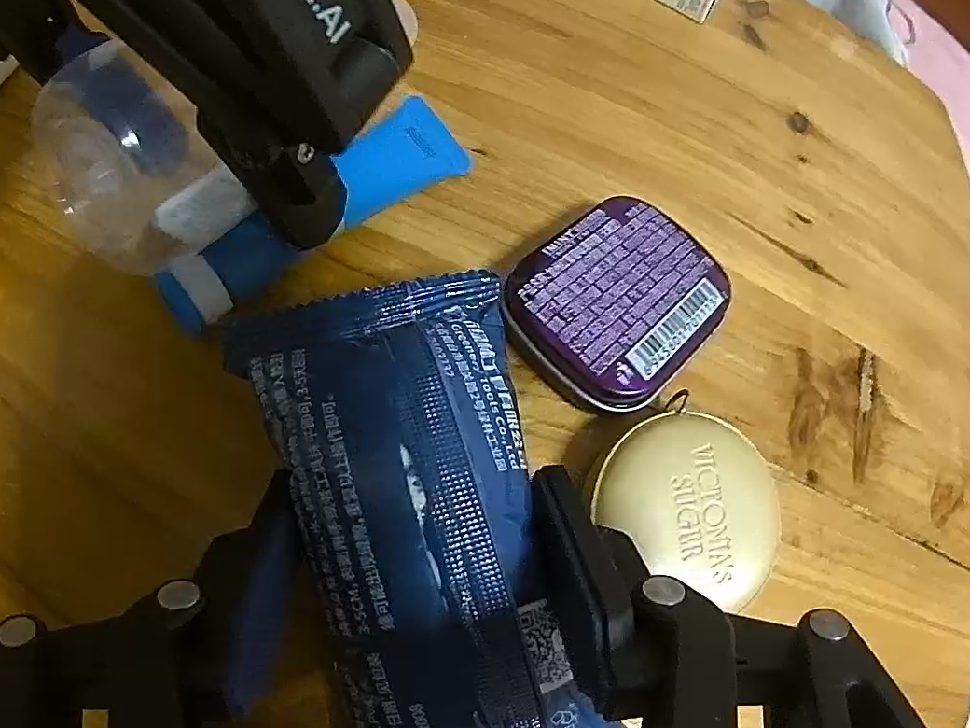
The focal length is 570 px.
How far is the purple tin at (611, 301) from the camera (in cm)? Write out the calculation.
Physical size ≈ 4.5 cm
Endpoints: (549, 239), (680, 370)
Apparent size = √((680 - 549)² + (370 - 239)²) = 185 px
Distance = focal length · physical size / apparent size = 570 · 4.5 / 185 = 13.9 cm
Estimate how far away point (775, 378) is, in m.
0.146
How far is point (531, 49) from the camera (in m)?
0.198
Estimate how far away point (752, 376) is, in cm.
14.6
